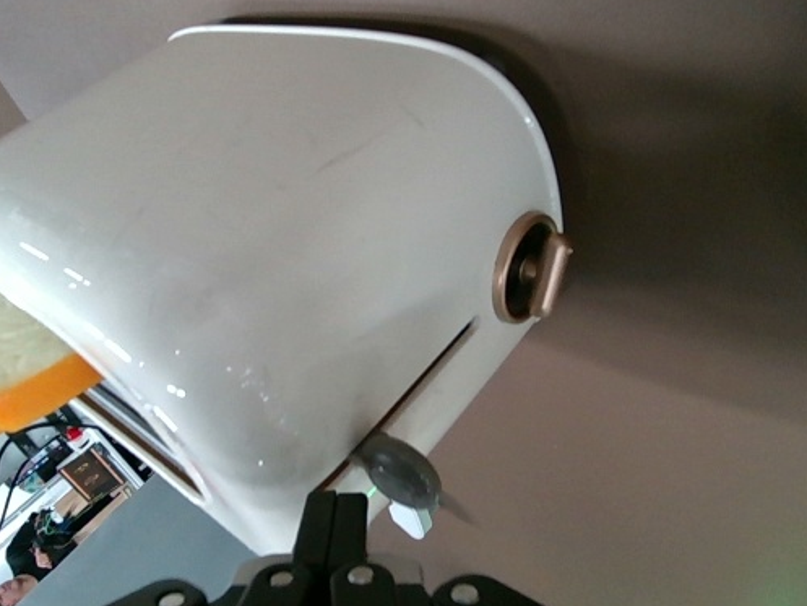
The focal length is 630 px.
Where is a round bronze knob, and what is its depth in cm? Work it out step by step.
Pixel: (530, 270)
Opposite edges: (512, 322), (546, 214)
Apparent size = √((546 - 512)² + (322 - 214)²) = 113 px
Actual size ≈ 3.8 cm
Distance from the camera = focal length · actual size / apparent size = 630 · 3.8 / 113 = 21.2 cm
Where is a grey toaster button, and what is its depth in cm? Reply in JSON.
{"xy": [400, 473], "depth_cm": 16.2}
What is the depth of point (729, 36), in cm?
16.8
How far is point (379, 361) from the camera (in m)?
0.17
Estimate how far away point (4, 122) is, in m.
0.64
